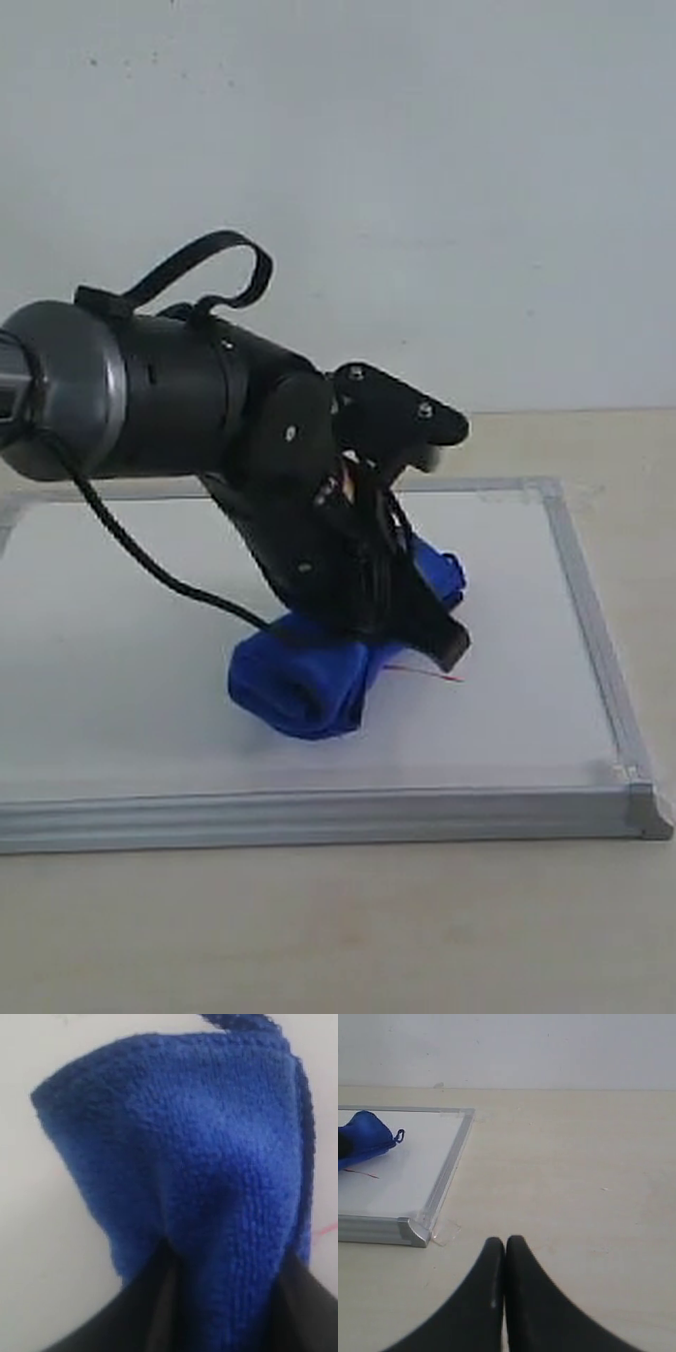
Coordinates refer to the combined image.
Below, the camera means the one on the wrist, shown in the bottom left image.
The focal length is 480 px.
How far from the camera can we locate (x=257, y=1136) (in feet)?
0.334

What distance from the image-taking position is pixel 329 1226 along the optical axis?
0.151 metres

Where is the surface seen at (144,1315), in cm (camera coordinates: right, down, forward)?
(-0.4, 2.2, 8.1)

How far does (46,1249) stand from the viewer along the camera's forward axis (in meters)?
0.171

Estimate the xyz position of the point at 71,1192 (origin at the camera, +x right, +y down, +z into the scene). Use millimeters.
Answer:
(-34, 3, 172)

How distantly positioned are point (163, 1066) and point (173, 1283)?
4.5 cm

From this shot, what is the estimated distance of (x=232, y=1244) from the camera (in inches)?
3.88

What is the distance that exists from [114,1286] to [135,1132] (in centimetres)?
7.7

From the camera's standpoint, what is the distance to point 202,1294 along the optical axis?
0.332 feet

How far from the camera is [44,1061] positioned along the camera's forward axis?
17.8 centimetres

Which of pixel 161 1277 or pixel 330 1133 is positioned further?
pixel 330 1133

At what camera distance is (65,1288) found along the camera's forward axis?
16.9 cm

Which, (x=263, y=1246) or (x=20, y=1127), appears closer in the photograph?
(x=263, y=1246)

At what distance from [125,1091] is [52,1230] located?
83 millimetres

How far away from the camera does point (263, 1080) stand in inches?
4.12

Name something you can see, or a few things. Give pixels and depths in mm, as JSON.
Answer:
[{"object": "blue cloth", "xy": [196, 1173], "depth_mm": 100}]

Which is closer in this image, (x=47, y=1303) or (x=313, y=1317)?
(x=313, y=1317)

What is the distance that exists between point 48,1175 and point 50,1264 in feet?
0.101
